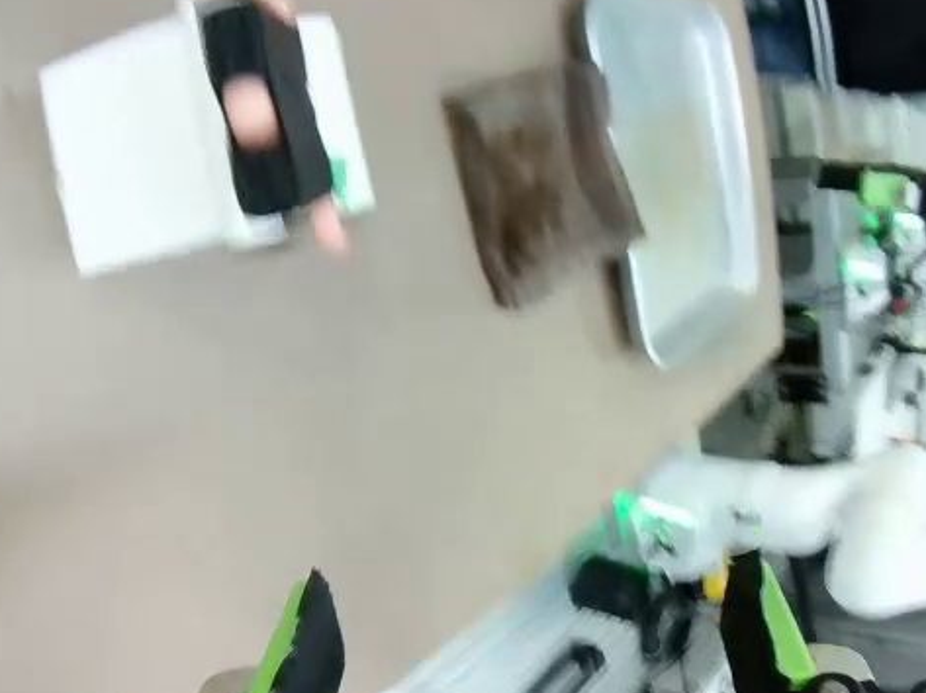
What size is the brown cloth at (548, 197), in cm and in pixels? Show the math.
Physical size ≈ 15.9 cm
Edge pixels: (517, 76), (568, 273)
Size in pixels = √((568 − 517)² + (273 − 76)²) = 203 px
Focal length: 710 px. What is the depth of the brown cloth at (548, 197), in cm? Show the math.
Distance from the camera = focal length × physical size / size in pixels = 710 × 15.9 / 203 = 55.6 cm
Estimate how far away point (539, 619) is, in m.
0.82
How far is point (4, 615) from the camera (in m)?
0.28
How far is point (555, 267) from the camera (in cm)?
54.1
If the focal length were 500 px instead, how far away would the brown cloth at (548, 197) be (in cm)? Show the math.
Distance from the camera = focal length × physical size / size in pixels = 500 × 15.9 / 203 = 39.2 cm
